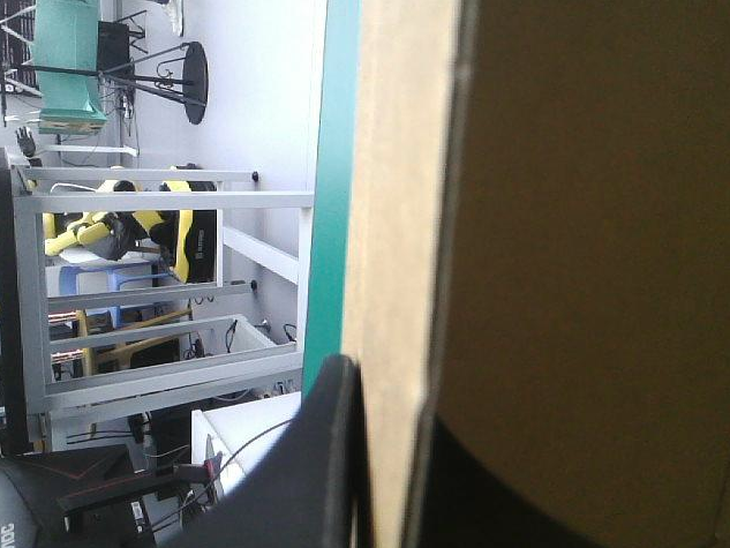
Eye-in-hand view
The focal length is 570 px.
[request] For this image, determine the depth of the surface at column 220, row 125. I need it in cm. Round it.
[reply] About 348 cm from the camera.
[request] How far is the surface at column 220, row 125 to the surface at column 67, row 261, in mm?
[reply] My estimate is 1478 mm.
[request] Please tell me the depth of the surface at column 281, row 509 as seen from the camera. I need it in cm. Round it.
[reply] About 7 cm from the camera.
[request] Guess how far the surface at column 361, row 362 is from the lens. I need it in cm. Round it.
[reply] Approximately 11 cm.
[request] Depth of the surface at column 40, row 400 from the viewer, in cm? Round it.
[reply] 170 cm.
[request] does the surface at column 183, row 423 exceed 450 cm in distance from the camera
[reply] no
